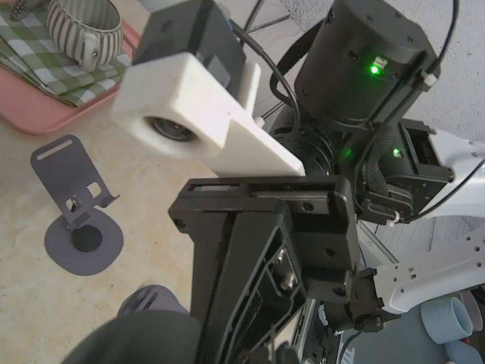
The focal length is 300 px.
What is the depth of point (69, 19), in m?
0.409
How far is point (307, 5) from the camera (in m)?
0.593
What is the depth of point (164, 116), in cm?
9.3
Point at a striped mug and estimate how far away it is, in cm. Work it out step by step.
Pixel: (97, 39)
Endpoints: (60, 49), (109, 0)
Size in the image = sqrt((109 - 60)**2 + (49 - 0)**2) = 69 px
True size ~ 10.6 cm
Depth = focal length * true size / size in the image = 300 * 10.6 / 69 = 46.1 cm
